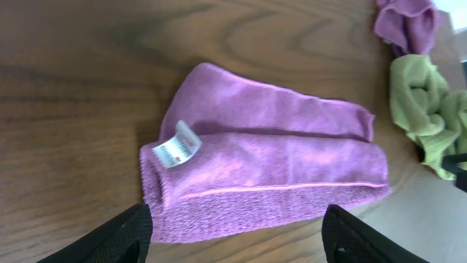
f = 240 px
Question: Versus the cloth located at x=287, y=160, is the green towel located at x=435, y=127 further right or further left in the image?
Answer: right

Question: versus the green towel located at x=435, y=127, is the cloth located at x=287, y=160 farther or closer in camera depth?
Answer: closer

Question: If the green towel located at x=435, y=127 were pushed to the white tag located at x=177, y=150, would it move closer to the viewer or farther from the viewer?
Answer: closer

Question: The green towel located at x=435, y=127 stays put; if you carried the white tag there, would you move it right or left across the image?
Answer: right

